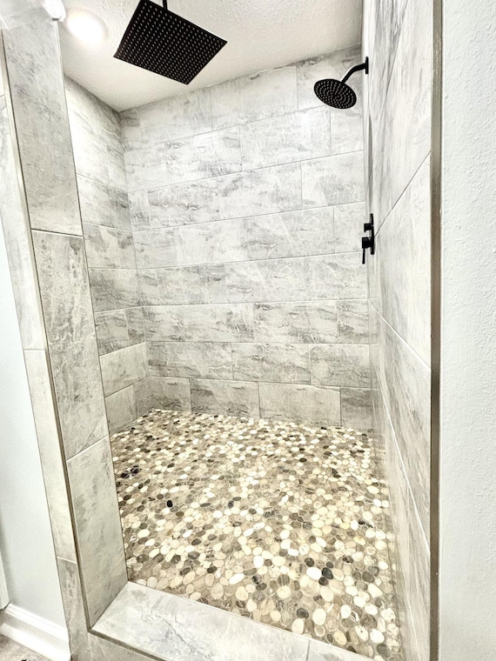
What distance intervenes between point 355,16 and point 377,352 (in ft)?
5.65

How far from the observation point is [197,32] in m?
1.37

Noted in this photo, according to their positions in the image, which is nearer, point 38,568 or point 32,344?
point 32,344

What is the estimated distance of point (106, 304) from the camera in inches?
84.6

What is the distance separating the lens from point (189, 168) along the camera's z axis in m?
2.11

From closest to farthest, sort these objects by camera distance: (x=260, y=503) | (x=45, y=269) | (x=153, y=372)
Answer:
(x=45, y=269) < (x=260, y=503) < (x=153, y=372)

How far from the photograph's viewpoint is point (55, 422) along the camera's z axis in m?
0.81

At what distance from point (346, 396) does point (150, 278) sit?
1720 mm

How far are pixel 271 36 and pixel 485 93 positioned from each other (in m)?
1.89

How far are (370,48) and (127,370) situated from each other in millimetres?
2347

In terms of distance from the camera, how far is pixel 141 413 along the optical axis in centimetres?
247

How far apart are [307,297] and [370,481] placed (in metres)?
1.10

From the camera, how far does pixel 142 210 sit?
2.32m

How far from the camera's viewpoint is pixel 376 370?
130cm

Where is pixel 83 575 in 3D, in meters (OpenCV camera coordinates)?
(-0.46, 0.69, 0.88)

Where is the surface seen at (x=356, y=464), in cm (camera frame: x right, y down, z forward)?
(58, 71, 158)

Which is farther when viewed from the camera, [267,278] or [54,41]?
[267,278]

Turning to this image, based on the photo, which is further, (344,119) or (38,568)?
(344,119)

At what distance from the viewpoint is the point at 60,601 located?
923 mm

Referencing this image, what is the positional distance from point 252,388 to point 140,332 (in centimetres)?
103

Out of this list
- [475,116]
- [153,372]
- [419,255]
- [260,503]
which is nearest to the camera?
[475,116]

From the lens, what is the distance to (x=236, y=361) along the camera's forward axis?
88.1 inches

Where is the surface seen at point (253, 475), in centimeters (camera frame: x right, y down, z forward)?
(3, 75, 157)
